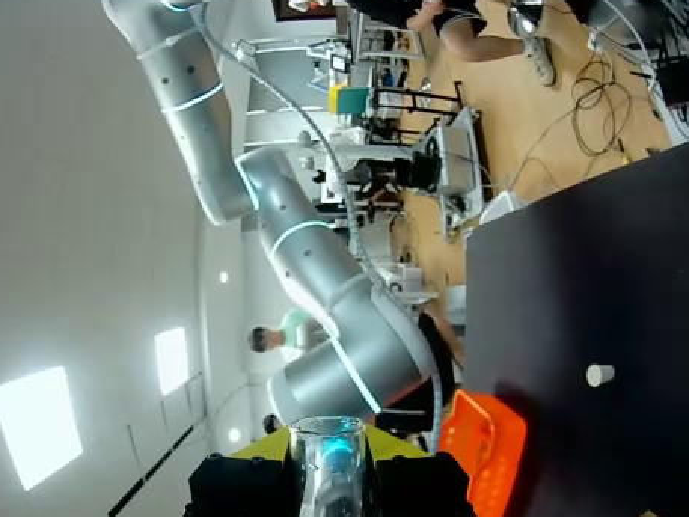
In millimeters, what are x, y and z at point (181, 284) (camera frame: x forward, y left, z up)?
(3137, 1751, -233)

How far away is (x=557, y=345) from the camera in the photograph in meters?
0.323

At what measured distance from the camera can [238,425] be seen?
4277 millimetres

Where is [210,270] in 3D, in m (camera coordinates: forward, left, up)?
(3.774, 1.675, -0.117)

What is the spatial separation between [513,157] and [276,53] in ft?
19.523

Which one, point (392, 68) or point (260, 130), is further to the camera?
point (260, 130)

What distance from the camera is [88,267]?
65.10 inches

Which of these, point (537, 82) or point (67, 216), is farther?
point (67, 216)

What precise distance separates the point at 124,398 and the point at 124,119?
2.244 metres

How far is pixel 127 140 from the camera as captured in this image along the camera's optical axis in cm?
208.7

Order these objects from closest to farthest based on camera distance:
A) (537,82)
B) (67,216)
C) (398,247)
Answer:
(537,82) < (67,216) < (398,247)

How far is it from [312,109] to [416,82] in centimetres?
274.5

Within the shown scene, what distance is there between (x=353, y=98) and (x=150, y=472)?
137.10 inches

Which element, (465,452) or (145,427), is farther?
(145,427)

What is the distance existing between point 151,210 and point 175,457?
2420 mm

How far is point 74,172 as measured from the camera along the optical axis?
149.0 cm

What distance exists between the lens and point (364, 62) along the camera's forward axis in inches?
149.23

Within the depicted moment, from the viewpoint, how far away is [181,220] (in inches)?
125.83

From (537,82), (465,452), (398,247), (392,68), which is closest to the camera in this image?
(465,452)

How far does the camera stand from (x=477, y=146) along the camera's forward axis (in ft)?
6.615

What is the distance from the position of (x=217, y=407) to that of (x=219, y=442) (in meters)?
0.472

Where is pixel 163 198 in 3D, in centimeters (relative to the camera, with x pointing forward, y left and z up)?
(278.3, 176.4, 65.9)

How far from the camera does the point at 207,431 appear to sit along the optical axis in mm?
3259
